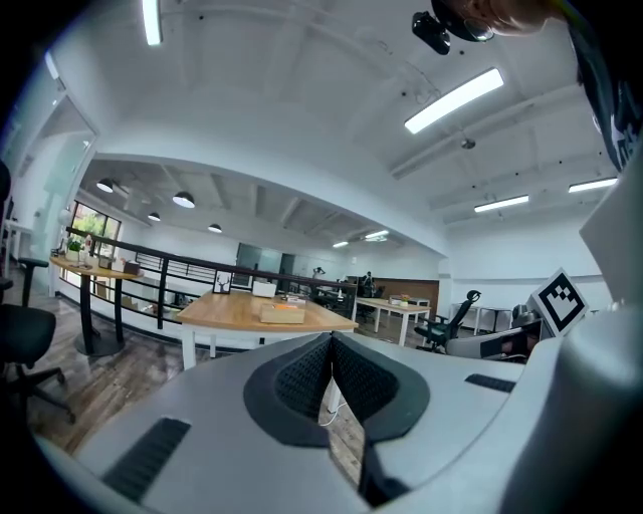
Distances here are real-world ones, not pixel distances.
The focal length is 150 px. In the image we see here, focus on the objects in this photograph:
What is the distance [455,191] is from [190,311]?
16.091 feet

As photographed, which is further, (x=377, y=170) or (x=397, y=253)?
(x=397, y=253)

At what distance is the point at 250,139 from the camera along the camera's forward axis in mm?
1727

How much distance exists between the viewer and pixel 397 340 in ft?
8.584

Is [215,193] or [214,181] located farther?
[215,193]

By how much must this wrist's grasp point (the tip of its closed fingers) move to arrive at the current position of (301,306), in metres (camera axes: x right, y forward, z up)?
(-0.221, 1.175, -0.381)

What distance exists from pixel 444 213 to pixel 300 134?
4.361 meters

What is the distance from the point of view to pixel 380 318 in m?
4.491

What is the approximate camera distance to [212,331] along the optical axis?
556 millimetres

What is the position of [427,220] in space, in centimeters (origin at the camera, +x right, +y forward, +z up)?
(268.6, 356.2, 98.1)

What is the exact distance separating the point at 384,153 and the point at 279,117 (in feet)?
6.750

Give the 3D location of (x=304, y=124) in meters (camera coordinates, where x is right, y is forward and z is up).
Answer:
(-0.364, 2.098, 2.254)

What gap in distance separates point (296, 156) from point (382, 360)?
8.428ft

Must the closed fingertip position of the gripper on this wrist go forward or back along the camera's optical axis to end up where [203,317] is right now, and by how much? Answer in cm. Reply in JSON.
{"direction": "forward", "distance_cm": 45.2}

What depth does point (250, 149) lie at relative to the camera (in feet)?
5.655

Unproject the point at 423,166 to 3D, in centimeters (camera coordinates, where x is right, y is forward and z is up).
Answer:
(188.7, 240.8, 177.6)

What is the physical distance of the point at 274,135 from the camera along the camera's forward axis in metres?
1.889

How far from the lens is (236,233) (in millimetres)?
6155

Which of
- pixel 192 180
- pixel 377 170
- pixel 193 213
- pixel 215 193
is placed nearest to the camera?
pixel 377 170

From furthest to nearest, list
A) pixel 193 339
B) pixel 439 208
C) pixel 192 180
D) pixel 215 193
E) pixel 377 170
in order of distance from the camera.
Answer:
pixel 215 193 > pixel 192 180 > pixel 439 208 > pixel 377 170 > pixel 193 339

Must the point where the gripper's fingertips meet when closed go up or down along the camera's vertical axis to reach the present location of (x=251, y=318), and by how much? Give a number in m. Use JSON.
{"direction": "down", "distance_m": 0.275}

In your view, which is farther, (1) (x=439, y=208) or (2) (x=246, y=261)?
(2) (x=246, y=261)

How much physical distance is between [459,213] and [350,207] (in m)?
3.817

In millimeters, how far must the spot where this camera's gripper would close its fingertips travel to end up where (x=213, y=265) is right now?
1909

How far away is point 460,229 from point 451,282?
171.6 centimetres

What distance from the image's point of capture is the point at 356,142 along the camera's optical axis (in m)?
2.521

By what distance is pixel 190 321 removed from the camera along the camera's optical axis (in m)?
0.504
